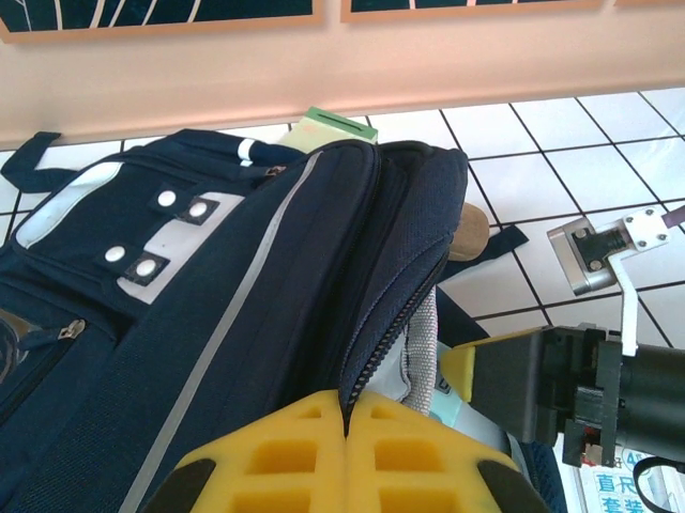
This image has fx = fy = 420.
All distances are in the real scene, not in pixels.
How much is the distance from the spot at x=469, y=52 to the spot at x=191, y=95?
35.4 centimetres
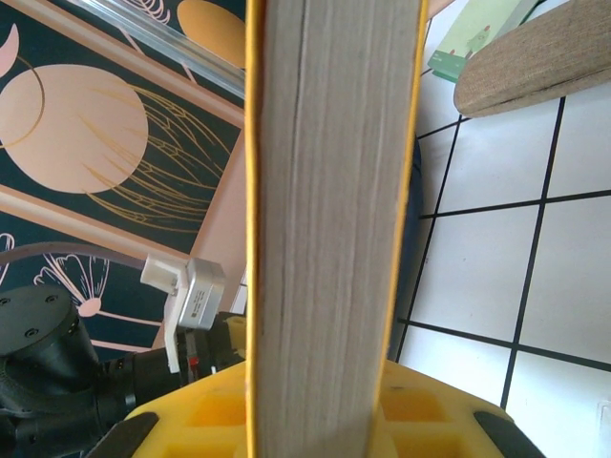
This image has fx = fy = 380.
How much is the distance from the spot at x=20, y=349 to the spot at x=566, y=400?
29.9 centimetres
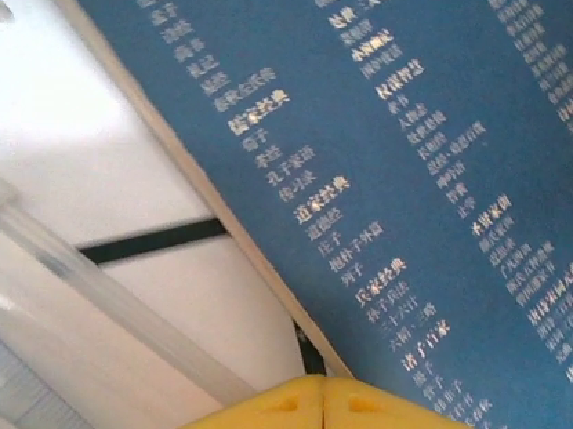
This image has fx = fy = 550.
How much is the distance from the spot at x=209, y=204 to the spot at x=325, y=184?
2.1 centimetres
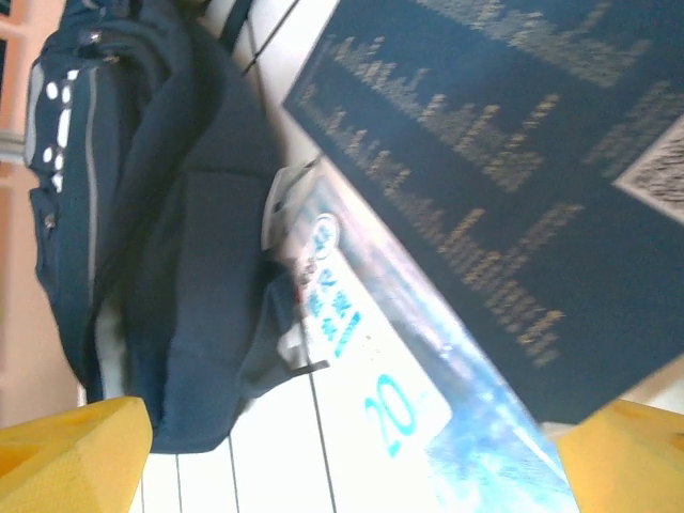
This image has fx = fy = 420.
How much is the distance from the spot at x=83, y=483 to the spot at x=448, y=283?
10.5 centimetres
